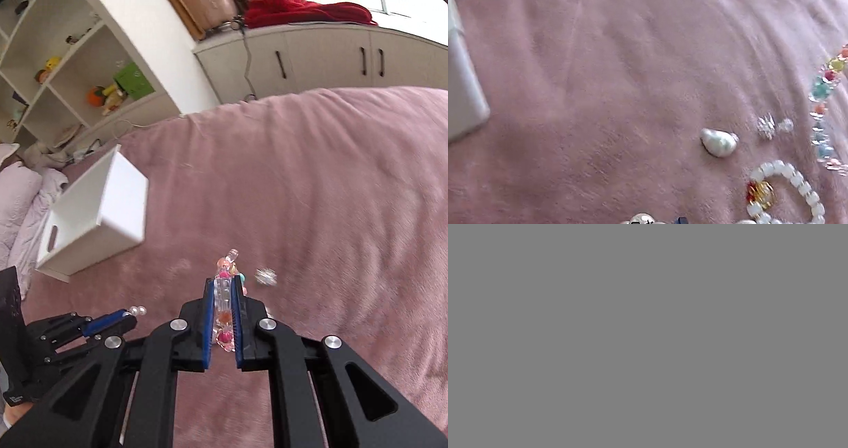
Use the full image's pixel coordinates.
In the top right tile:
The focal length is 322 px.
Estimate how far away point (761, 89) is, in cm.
26.8
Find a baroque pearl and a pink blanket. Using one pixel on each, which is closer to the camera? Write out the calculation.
Baroque pearl: pixel (717, 141), depth ≈ 22.8 cm
Pink blanket: pixel (623, 42), depth ≈ 26.5 cm
Compare the depths: 22.8 < 26.5
Closer to the camera: baroque pearl
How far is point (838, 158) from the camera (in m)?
0.25
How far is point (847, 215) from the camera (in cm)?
22.3
